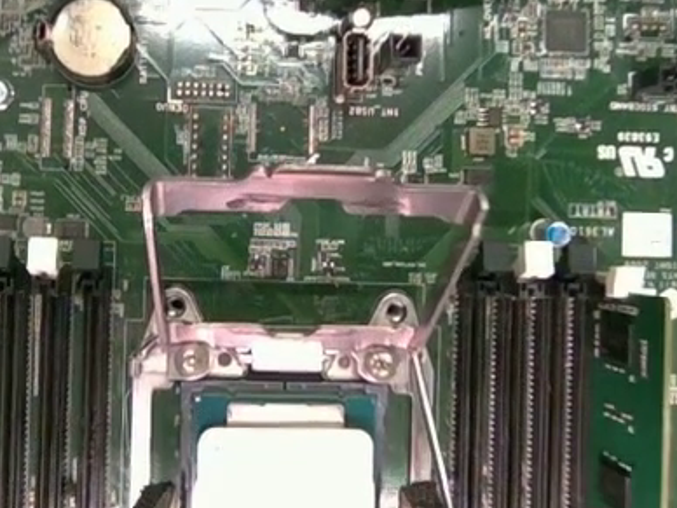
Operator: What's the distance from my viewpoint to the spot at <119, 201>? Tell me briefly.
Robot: Somewhere near 17.0 cm.
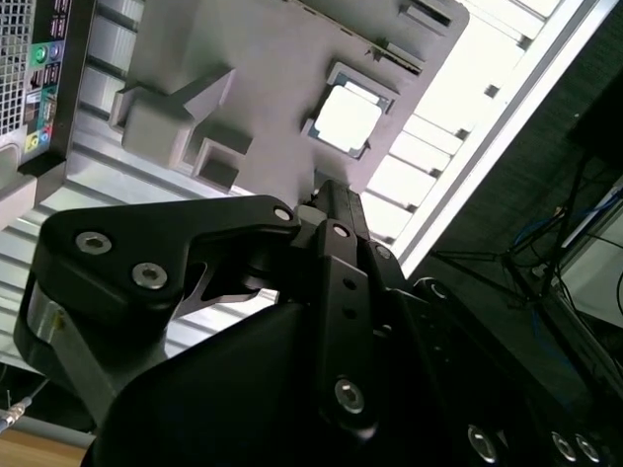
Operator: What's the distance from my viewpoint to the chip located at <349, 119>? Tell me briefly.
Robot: Somewhere near 30.5 cm.
